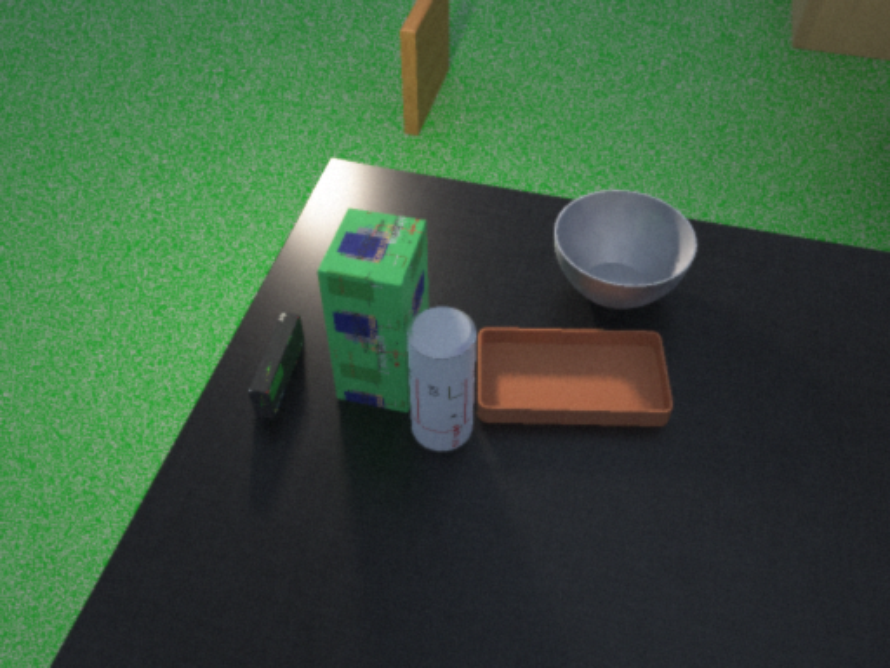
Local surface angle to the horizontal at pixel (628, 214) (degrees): 70
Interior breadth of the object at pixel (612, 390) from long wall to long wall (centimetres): 8.9
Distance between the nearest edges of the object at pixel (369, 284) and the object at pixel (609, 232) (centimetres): 13.7
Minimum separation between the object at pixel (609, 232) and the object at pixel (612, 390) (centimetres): 2.4
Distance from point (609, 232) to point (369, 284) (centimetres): 33.2
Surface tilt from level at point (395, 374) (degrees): 90
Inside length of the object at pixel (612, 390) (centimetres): 16.6
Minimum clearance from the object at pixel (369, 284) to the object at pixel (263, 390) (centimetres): 4.9
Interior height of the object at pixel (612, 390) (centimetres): 1.9
